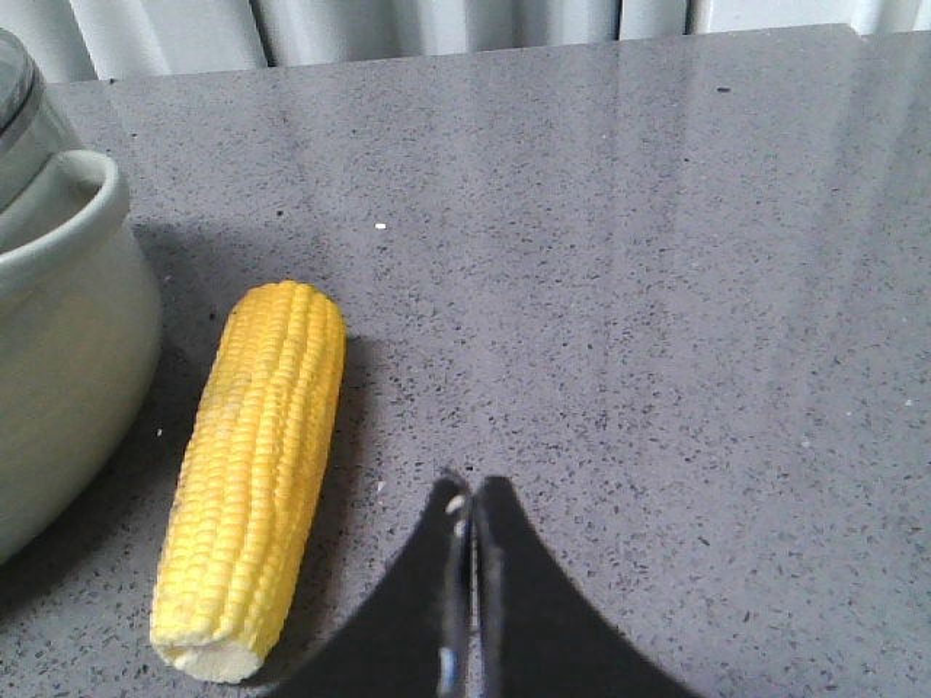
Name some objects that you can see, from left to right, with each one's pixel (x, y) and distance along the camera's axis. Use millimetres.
gray pot: [80, 316], 251 mm
yellow corn cob: [253, 466], 236 mm

